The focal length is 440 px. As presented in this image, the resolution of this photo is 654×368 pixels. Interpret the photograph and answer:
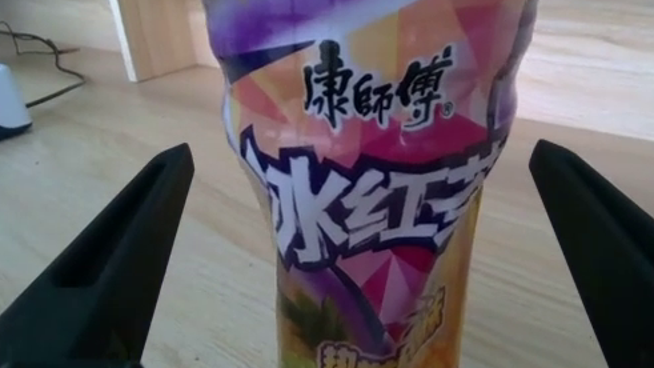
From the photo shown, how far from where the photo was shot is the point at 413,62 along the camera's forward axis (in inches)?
2.46

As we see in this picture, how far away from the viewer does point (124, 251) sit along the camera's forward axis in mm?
83

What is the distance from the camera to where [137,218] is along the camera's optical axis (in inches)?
3.60

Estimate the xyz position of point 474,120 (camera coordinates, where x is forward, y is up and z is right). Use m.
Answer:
(0.071, 0.010, 0.024)

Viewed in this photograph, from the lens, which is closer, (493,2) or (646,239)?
(493,2)

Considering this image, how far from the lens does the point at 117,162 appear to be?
1.235 ft

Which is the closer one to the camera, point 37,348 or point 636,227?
point 37,348

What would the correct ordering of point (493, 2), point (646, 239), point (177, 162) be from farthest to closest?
point (177, 162), point (646, 239), point (493, 2)

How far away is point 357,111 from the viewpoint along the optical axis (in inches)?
2.61

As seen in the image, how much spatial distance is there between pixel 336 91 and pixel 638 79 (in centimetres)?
39.0

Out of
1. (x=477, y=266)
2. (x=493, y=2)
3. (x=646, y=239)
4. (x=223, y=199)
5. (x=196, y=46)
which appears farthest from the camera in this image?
(x=196, y=46)

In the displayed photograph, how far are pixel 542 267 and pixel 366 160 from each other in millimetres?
204

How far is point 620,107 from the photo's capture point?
0.37 metres

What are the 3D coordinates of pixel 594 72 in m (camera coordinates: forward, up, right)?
(0.366, 0.096, 0.231)

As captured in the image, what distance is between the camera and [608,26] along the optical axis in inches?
13.64

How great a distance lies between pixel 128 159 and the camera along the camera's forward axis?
0.38m

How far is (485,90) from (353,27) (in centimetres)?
2.5

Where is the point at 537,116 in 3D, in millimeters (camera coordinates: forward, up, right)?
(401, 63, 198)

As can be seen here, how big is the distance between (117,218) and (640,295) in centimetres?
10.3

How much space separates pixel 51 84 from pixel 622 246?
707 millimetres

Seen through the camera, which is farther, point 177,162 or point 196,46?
point 196,46

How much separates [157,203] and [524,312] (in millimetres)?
182

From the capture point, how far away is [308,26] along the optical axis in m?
0.06
